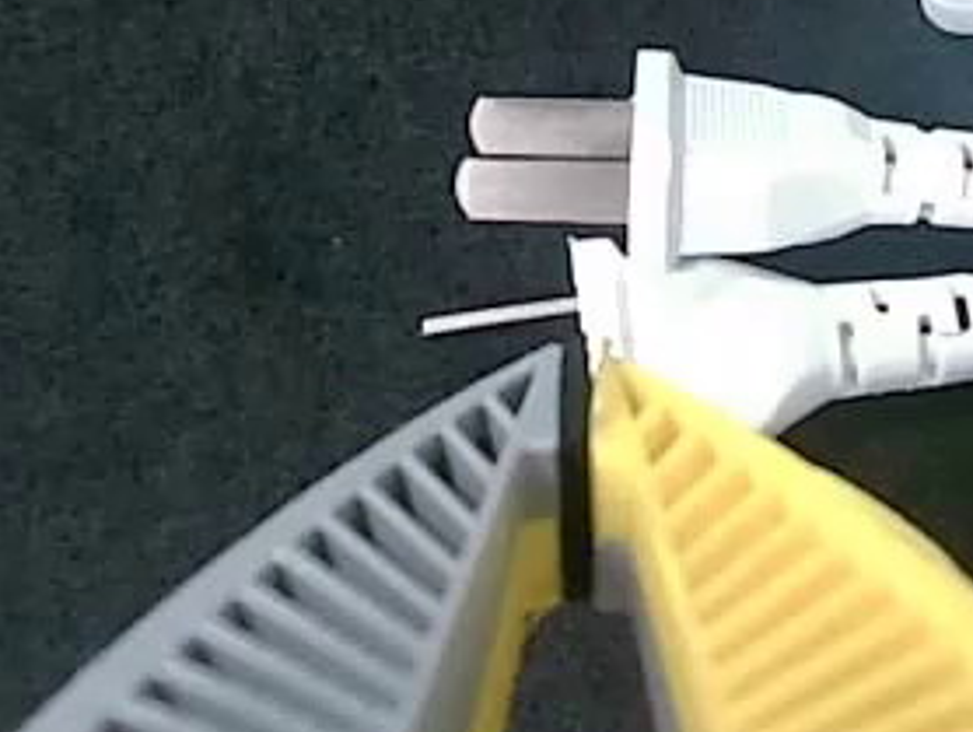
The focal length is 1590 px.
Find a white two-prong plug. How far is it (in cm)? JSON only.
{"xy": [712, 166], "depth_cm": 13.8}
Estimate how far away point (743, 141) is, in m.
0.138
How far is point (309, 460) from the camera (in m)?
0.153
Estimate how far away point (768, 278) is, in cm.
13.9
